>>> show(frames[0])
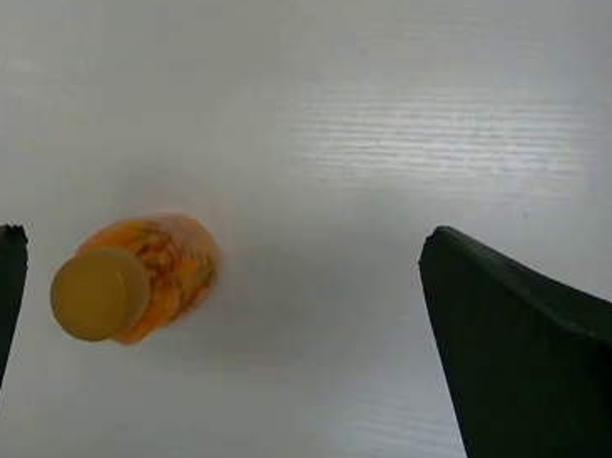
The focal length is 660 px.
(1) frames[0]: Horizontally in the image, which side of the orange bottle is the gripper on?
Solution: Right
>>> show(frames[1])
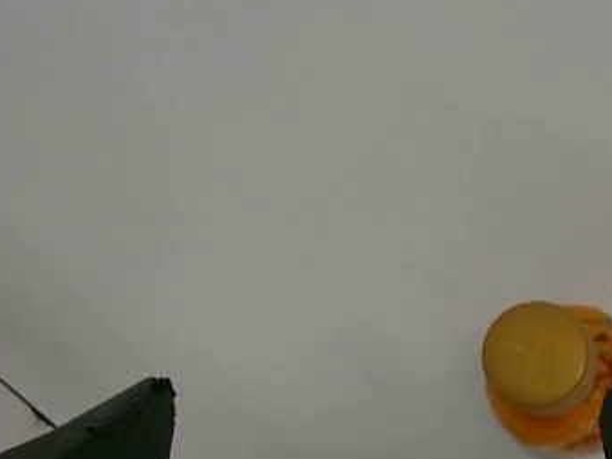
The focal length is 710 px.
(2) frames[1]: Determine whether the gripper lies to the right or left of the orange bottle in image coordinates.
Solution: Left
